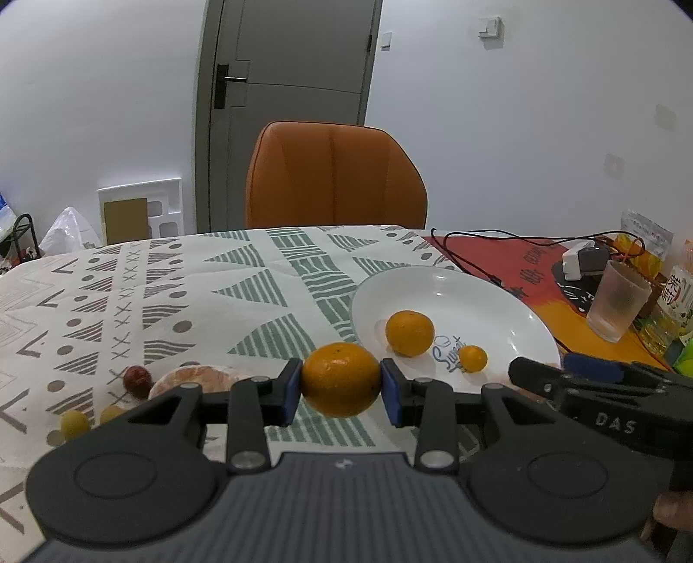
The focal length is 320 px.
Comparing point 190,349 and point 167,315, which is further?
point 167,315

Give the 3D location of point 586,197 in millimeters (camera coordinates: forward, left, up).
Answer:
(624, -615, 236)

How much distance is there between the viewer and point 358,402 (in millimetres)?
122

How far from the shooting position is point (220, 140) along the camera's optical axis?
1.375 metres

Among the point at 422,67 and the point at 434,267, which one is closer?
the point at 434,267

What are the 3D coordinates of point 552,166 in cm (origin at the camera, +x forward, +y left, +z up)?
(70.1, -57.0, 33.7)

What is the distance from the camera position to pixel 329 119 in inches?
60.20

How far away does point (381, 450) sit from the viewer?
7.75 inches

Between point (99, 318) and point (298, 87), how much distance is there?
153.1cm

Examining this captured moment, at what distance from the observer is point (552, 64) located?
1.930 ft

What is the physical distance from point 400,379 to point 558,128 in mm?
904

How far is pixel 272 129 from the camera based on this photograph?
636 millimetres

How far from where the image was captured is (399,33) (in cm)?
116.7

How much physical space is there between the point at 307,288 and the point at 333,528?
1.034 feet

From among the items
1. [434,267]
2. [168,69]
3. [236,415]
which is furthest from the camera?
[168,69]

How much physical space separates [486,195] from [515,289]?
653 mm

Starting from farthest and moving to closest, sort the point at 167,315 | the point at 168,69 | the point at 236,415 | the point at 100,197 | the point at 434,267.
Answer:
the point at 100,197, the point at 168,69, the point at 434,267, the point at 167,315, the point at 236,415

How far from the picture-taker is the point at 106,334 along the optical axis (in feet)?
0.785

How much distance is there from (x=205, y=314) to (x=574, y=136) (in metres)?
0.902

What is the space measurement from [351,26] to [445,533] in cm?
187.3

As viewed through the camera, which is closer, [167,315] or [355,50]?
[167,315]

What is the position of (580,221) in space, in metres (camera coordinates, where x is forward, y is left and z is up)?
(0.656, -0.610, 0.178)

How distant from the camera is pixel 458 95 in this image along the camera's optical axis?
0.965m
